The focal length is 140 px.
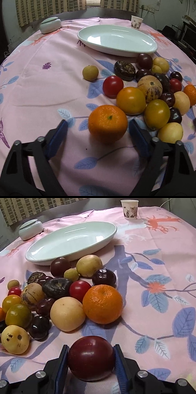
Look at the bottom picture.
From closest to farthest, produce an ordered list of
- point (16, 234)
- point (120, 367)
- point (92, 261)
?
point (120, 367) < point (92, 261) < point (16, 234)

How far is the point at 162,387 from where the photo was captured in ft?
0.19

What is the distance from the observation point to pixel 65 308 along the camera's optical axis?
153 millimetres

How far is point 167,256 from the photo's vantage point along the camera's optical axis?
0.24 metres

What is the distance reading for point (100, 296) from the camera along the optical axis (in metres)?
0.15

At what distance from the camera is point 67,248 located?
1.139ft

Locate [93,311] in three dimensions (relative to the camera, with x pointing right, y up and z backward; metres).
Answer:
(-0.004, -0.017, -0.144)

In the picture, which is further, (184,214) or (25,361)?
(184,214)

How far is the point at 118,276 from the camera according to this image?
224 mm

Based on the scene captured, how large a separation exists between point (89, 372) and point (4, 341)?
0.12 metres

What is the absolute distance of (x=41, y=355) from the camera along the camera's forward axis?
137mm

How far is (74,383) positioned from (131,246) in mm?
292

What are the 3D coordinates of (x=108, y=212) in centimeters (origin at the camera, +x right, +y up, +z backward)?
(5.9, 44.7, -62.5)

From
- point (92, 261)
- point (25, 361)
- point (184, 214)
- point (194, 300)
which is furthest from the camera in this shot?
point (184, 214)

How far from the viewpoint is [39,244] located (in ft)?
1.27

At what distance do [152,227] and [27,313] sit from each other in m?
0.40

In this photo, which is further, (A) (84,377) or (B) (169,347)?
(B) (169,347)

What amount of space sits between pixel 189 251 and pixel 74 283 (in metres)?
0.25

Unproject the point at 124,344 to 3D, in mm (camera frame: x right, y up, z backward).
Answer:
(28, -51, -136)

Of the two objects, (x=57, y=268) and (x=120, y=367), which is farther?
(x=57, y=268)

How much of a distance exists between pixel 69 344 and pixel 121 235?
323 mm

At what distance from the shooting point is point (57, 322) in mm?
152

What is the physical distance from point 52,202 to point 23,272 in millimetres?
1077
